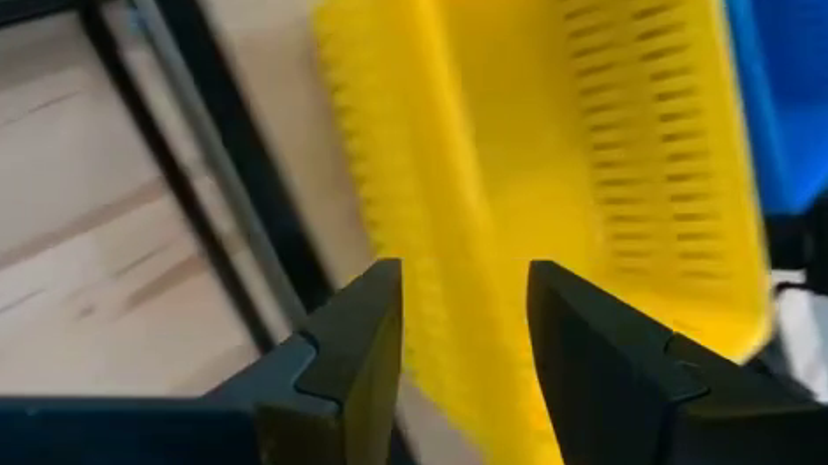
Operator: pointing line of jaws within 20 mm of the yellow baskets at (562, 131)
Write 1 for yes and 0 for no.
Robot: 0
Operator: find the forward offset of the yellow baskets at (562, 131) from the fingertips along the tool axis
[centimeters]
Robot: around 12.7 cm
